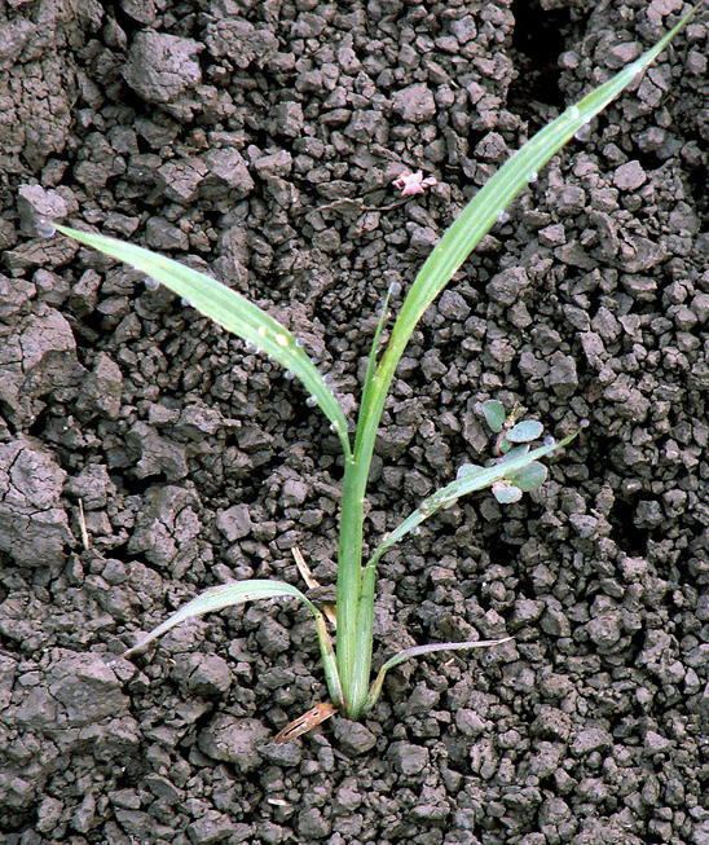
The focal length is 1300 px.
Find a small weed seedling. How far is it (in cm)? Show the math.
Position in the image: (374, 396)
Opposite edges: (286, 738), (695, 8)
Span in pixels = sqrt((695 - 286)**2 + (738 - 8)**2) = 837 px
True span ~ 17.9 cm
Depth = focal length * true span / span in pixels = 1300 * 17.9 / 837 = 27.8 cm
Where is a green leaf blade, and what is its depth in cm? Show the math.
Position in the image: (227, 315)
Opposite edges: (53, 224), (346, 421)
Span in pixels = sqrt((346 - 53)**2 + (421 - 224)**2) = 353 px
True span ~ 7.3 cm
Depth = focal length * true span / span in pixels = 1300 * 7.3 / 353 = 26.9 cm
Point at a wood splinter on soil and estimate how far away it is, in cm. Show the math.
Position in the image: (307, 721)
Opposite edges: (274, 740), (334, 705)
Span in pixels = sqrt((334 - 274)**2 + (740 - 705)**2) = 69 px
True span ~ 1.6 cm
Depth = focal length * true span / span in pixels = 1300 * 1.6 / 69 = 30.1 cm
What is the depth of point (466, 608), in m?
0.32
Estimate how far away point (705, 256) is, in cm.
33.6
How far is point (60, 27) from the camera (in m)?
0.33
